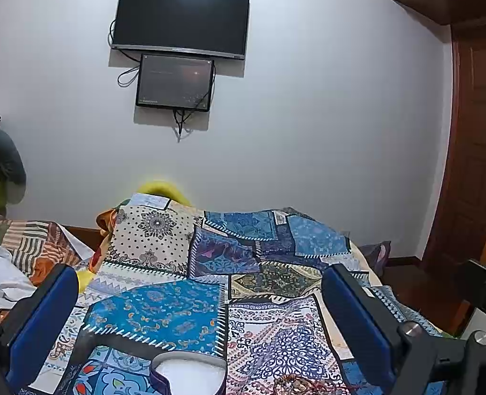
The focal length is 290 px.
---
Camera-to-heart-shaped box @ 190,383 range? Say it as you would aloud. one foot
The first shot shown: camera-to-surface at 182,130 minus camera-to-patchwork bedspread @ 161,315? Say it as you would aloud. four feet
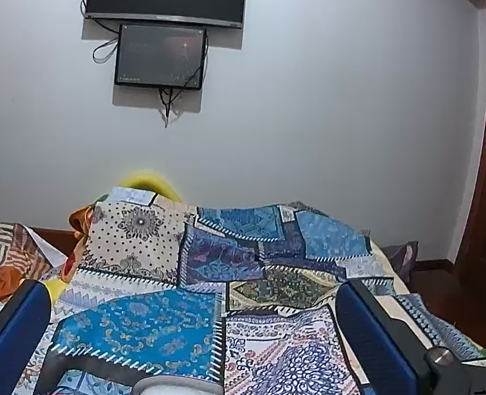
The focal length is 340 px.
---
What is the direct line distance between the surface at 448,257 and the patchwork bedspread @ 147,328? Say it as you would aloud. eight feet
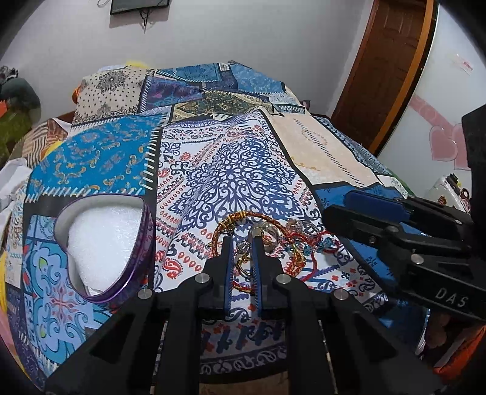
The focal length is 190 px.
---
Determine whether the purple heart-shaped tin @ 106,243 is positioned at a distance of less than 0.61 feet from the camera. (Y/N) Y
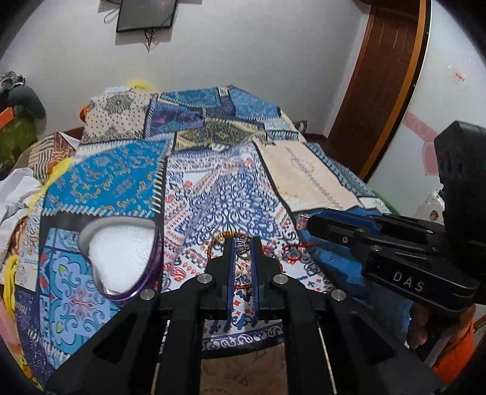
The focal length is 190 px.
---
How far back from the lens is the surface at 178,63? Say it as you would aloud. three feet
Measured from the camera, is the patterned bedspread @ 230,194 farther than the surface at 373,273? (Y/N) Y
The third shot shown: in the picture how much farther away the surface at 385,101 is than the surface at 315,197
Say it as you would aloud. three feet
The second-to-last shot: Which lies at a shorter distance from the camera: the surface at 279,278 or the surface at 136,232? the surface at 279,278
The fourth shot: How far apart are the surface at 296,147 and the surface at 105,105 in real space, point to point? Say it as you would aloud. two feet
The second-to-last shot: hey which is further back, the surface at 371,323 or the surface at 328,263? the surface at 328,263
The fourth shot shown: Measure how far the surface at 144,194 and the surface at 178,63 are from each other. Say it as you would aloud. four feet
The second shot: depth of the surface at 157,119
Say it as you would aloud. five feet
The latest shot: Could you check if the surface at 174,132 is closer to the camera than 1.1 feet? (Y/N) N
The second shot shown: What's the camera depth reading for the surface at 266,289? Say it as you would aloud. two feet
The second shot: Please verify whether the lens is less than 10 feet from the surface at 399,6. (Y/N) Y
